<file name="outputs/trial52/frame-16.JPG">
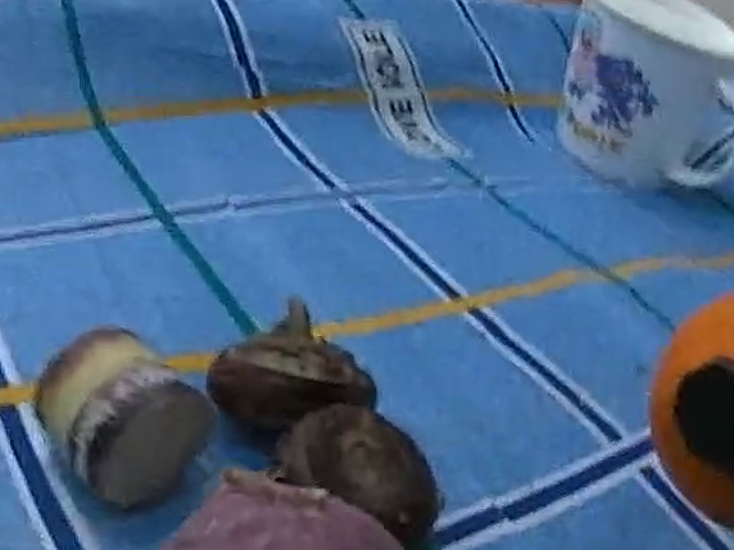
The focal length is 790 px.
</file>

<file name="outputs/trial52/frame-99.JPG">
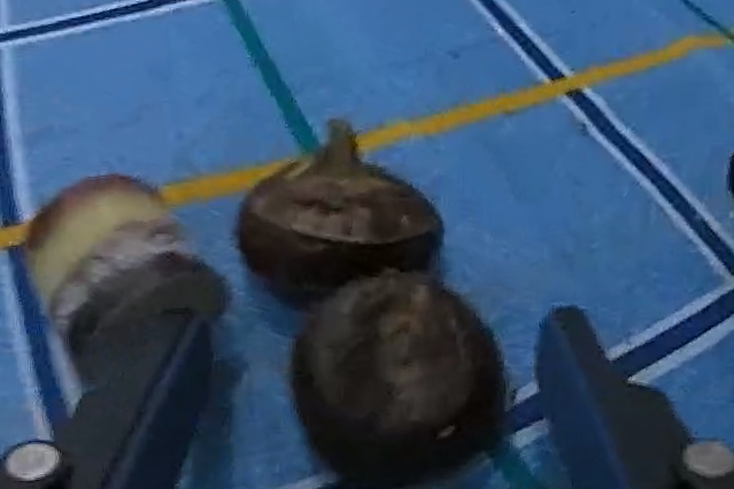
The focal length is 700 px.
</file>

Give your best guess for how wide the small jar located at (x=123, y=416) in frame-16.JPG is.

1.6 inches

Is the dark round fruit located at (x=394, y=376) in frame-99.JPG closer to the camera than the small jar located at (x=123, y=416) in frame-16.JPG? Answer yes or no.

Yes

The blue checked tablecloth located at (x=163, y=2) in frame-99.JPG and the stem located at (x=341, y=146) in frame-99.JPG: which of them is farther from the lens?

The blue checked tablecloth

